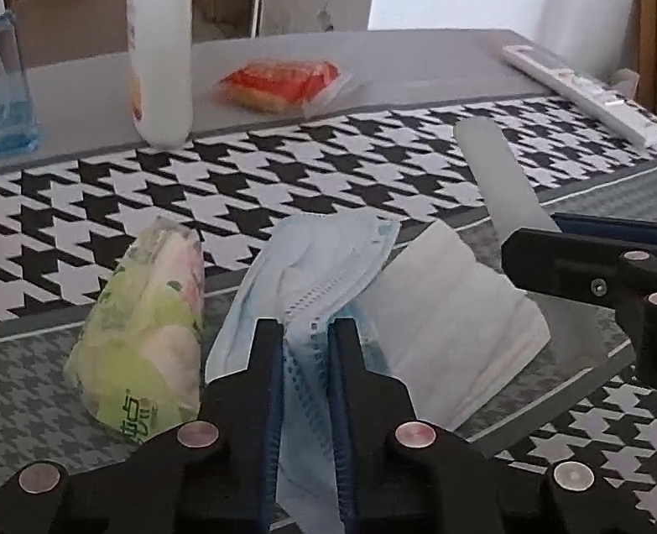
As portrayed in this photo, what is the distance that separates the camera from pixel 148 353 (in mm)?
153

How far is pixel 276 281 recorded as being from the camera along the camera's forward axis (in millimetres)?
140

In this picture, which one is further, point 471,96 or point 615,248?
point 471,96

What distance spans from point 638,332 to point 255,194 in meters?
0.215

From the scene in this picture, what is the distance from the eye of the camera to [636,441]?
183mm

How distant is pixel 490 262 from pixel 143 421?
18.2cm

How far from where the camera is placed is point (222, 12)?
8.309 ft

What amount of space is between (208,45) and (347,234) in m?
0.342

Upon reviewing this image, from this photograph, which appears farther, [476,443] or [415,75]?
[415,75]

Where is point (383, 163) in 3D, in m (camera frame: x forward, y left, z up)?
(0.310, -0.034, 0.063)

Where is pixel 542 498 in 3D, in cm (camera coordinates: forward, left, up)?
(7.1, -3.4, -3.7)

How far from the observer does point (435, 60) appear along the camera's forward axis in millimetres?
454

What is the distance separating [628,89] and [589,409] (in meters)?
2.138

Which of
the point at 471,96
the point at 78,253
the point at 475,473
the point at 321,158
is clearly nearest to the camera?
the point at 475,473

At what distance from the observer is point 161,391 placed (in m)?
0.148

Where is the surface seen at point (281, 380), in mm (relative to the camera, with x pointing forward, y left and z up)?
(105, 10, -24)

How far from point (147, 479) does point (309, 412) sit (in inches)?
2.22

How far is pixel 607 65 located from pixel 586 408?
225.6cm

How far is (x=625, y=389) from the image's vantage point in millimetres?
203

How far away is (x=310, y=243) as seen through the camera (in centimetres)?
15.0

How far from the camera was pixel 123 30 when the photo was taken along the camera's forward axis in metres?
2.372

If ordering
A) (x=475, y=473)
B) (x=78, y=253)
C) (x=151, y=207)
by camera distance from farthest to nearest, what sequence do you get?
1. (x=151, y=207)
2. (x=78, y=253)
3. (x=475, y=473)

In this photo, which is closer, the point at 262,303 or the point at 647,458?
the point at 262,303
